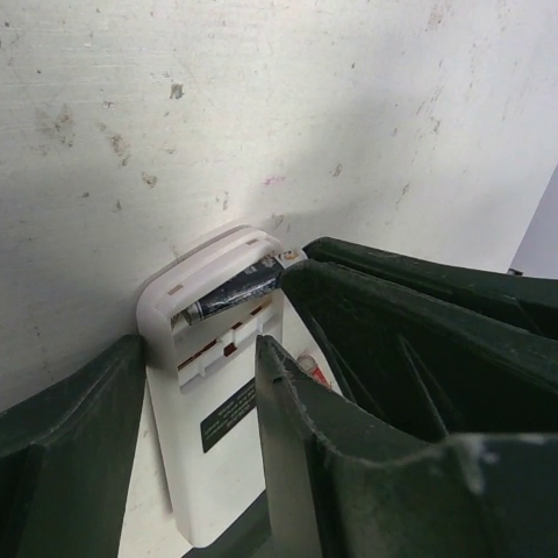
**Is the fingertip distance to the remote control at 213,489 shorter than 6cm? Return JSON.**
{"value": false}

